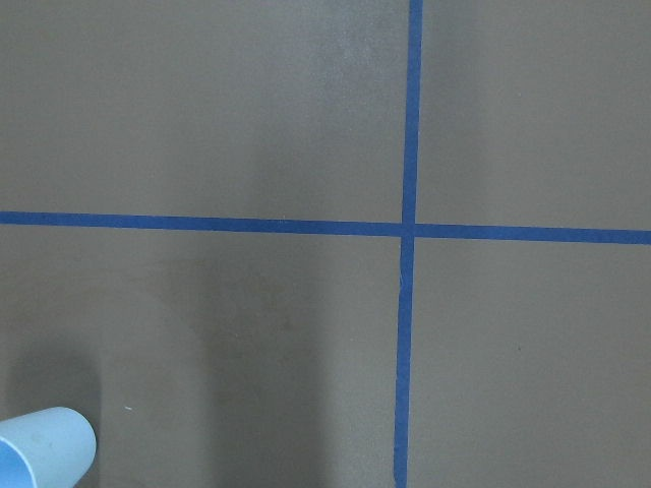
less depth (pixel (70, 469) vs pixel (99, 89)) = Pixel (70, 469)
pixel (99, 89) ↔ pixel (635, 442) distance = 0.478 m
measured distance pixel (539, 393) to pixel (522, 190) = 0.148 m
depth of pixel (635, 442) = 0.334 m
